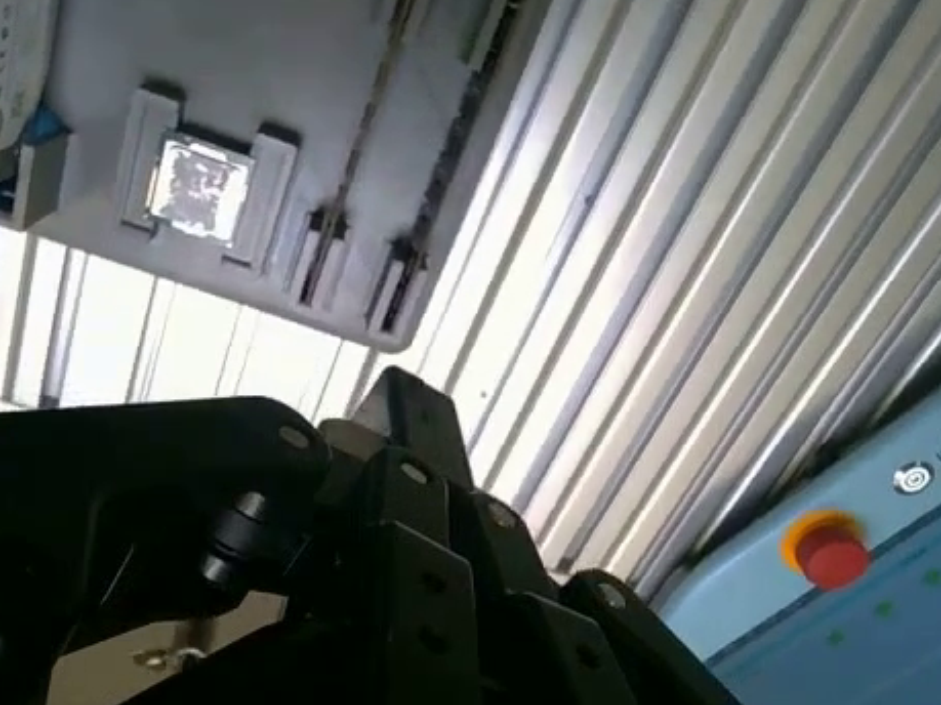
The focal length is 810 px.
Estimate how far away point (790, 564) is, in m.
0.392
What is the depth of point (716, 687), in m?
0.103
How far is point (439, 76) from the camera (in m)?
0.307
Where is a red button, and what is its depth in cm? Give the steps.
Position in the image: (833, 558)
Opposite edges: (804, 575), (857, 539)
Size in pixels = √((857 - 804)² + (575 - 539)²) = 64 px
Actual size ≈ 2.7 cm
Distance from the camera = focal length × actual size / size in pixels = 810 × 2.7 / 64 = 34.2 cm
